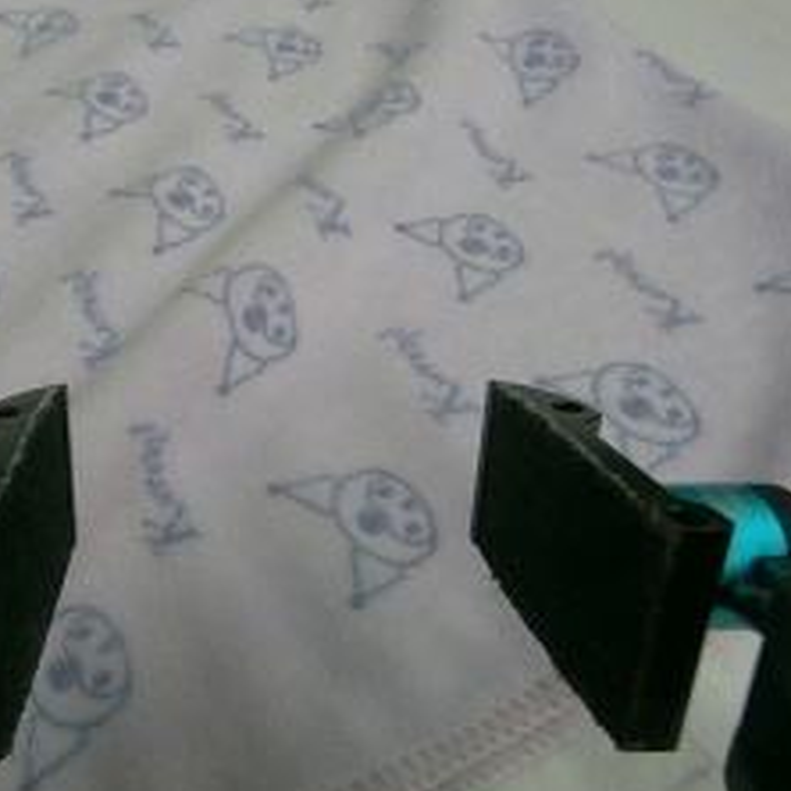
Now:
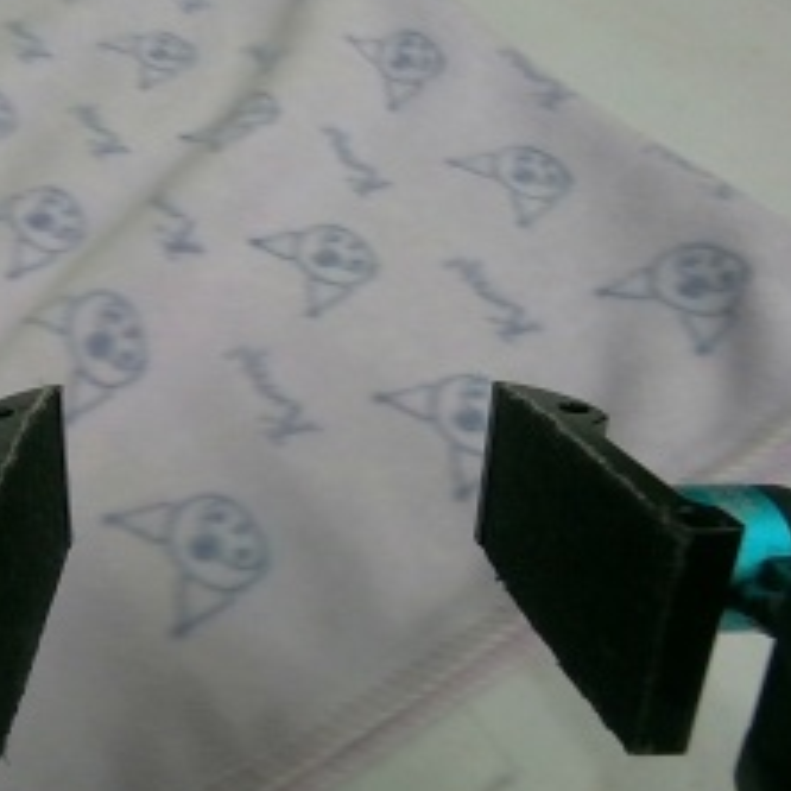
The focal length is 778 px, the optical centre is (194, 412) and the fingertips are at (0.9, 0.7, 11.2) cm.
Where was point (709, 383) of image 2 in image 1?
out of view
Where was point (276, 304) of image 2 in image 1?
[426, 288]
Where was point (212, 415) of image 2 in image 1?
[370, 391]
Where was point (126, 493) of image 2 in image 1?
[289, 464]
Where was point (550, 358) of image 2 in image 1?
[715, 349]
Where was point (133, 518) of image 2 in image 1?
[298, 489]
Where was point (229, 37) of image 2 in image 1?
[355, 34]
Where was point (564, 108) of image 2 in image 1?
[707, 108]
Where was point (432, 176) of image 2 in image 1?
[574, 170]
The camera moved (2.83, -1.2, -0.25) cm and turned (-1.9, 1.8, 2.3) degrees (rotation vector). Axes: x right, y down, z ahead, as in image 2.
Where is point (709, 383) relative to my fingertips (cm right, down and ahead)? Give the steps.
Match in image 1: out of view, so can't triangulate
Depth ~ 16.9 cm
Right of the camera = (x - centre x) * depth / focal length = (709 - 194) * 16.9 / 778 = 11.2 cm
Down from the camera = (y - centre y) * depth / focal length = (383 - 412) * 16.9 / 778 = -0.6 cm
From the fingertips = (right, down, depth) - fingertips = (11.2, -0.6, 16.9) - (0.9, 0.7, 11.2) = (10.3, -1.3, 5.7) cm
Between the fingers? no
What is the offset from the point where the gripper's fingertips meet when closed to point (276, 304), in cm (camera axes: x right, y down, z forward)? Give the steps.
Match in image 1: (426, 288)
Lens distortion: small
Without the rotation = (426, 288) rotated by (1.9, -1.8, -2.3) degrees = (395, 254)
Shift in x = 395 - 276 = 119 px
Pixels from centre = 395 - 194 = 201 px
Depth = (focal length * move right - pixels from centre * move ahead) / shift = (778 * 2.83 - 201 * (-0.25)) / 119 = (2201.74 - (-50.25)) / 119 = 2251.99 / 119 = 18.9 cm
Right of the camera = (x - centre x) * depth / focal length = (276 - 194) * 18.9 / 778 = 2.0 cm
Down from the camera = (y - centre y) * depth / focal length = (304 - 412) * 18.9 / 778 = -2.6 cm
From the fingertips = (right, down, depth) - fingertips = (2.0, -2.6, 18.9) - (0.9, 0.7, 11.2) = (1.1, -3.3, 7.7) cm
Between the fingers? no
